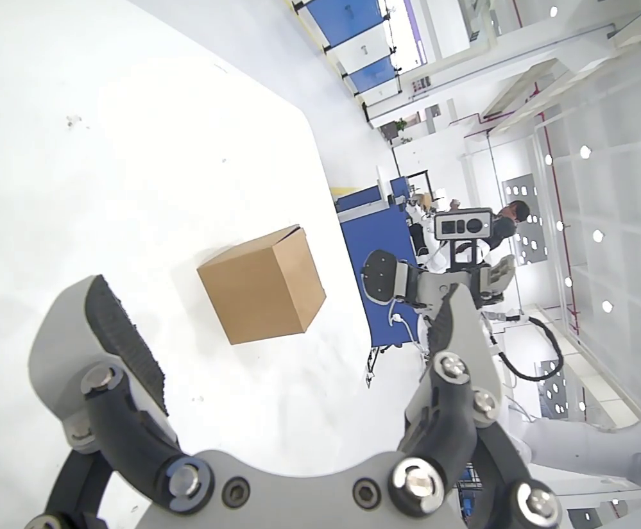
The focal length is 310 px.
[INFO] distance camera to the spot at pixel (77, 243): 17.8 centimetres.
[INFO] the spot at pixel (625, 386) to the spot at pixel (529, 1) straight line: 641.8 centimetres.
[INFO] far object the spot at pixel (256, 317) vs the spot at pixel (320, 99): The spot at pixel (320, 99).
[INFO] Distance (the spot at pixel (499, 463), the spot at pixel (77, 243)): 22.8 centimetres.
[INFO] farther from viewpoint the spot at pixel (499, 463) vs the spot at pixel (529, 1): The spot at pixel (529, 1).
